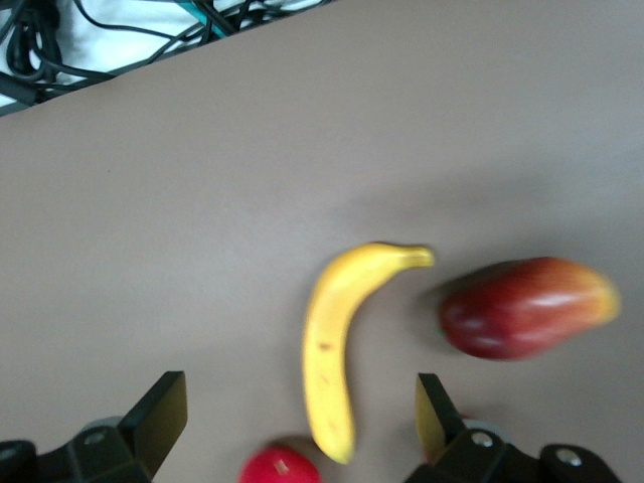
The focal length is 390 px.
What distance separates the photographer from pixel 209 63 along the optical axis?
0.347 meters

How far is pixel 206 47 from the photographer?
1.139 ft

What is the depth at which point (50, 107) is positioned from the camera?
1.212 feet

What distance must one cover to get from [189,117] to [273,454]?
0.988ft

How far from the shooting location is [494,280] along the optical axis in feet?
0.929

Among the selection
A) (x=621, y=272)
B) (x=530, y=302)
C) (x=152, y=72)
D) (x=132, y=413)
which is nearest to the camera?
(x=132, y=413)

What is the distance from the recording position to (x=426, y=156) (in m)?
0.324

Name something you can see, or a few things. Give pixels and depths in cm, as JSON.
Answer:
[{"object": "banana", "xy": [336, 351], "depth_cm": 30.4}]

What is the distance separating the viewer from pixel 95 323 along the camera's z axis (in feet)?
1.222

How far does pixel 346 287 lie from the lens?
1.005 ft

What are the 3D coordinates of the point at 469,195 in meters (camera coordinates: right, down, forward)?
(0.119, -0.041, 0.320)

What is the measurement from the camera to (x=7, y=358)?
38.7 cm

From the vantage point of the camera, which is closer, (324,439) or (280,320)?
(324,439)

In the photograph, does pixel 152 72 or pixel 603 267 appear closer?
pixel 603 267

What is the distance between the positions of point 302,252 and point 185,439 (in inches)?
8.29

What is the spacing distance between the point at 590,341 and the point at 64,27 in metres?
0.551

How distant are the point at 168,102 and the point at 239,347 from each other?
0.233 meters

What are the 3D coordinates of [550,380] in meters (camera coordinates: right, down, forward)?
(0.186, 0.111, 0.318)
